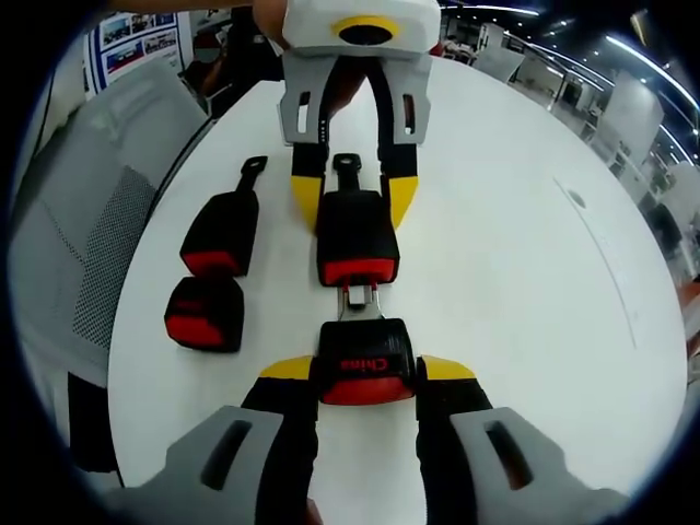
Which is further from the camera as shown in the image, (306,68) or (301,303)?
(301,303)

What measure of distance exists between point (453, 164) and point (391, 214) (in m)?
0.164

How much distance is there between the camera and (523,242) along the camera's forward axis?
0.654ft

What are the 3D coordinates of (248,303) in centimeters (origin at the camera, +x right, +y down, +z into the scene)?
(-7.7, 2.9, 15.0)

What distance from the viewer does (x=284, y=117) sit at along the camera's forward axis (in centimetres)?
12.1

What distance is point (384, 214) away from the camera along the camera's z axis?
0.154 m

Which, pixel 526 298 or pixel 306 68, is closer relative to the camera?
pixel 306 68

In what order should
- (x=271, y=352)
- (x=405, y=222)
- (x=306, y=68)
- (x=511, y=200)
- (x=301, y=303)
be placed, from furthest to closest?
(x=511, y=200), (x=405, y=222), (x=301, y=303), (x=271, y=352), (x=306, y=68)

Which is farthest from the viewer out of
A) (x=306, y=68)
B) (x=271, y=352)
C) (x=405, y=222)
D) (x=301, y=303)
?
(x=405, y=222)

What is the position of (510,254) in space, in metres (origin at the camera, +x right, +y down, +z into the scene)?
(0.147, -0.008, 0.188)

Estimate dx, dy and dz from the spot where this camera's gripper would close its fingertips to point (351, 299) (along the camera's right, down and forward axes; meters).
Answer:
(-0.007, -0.038, 0.021)

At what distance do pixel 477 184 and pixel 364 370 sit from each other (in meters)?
0.245

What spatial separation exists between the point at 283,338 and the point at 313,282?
0.045 meters

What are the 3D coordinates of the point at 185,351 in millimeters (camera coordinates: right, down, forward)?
(-124, 65, 125)

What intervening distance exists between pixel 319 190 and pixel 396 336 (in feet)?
0.341

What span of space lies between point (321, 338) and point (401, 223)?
0.402ft

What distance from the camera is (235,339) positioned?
12.1 cm

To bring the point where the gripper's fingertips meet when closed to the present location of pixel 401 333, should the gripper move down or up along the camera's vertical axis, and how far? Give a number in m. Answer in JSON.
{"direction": "up", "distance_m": 0.023}

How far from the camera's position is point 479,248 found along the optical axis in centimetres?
18.9

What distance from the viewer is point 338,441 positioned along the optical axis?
4.15 inches

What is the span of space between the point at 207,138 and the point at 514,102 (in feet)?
2.708

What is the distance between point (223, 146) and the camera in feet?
0.873

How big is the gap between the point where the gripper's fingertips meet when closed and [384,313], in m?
0.041

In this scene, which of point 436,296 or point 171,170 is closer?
point 436,296

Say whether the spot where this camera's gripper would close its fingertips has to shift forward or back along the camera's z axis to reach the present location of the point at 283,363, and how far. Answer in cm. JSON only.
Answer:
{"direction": "back", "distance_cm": 3.0}

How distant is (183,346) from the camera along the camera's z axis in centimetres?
11.5

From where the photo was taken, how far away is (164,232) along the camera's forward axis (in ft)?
0.595
